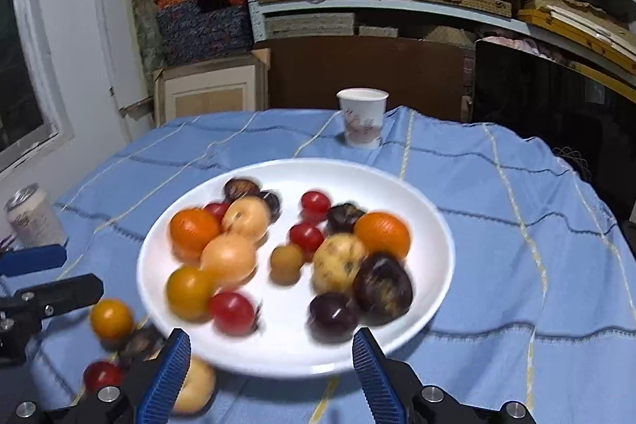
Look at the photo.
Cutting the print down the middle and keeping only the right piece, would you still have most of the yellow-orange fruit @ [189, 292]?
[a] yes
[b] no

b

Centered and lined up on top of the yellow-orange fruit @ [189, 292], would the paper cup extend past both ends of it?
[a] no
[b] yes

b

Which side of the yellow-orange fruit @ [189, 292] would you tap to send it away from the middle of the picture, right or left?
[a] right
[b] left

a

When grasped by the same hand, would the yellow-orange fruit @ [189, 292] stick out further from the fingers than the paper cup?
[a] no
[b] yes

a

From the camera's perspective, is 'to the right of the pale fruit @ [195, 385]' a wrong description of where the paper cup is?
[a] no
[b] yes

a

To drag the paper cup away from the dark purple fruit @ [140, 343], should I pull it rightward in the picture?
[a] no
[b] yes

b

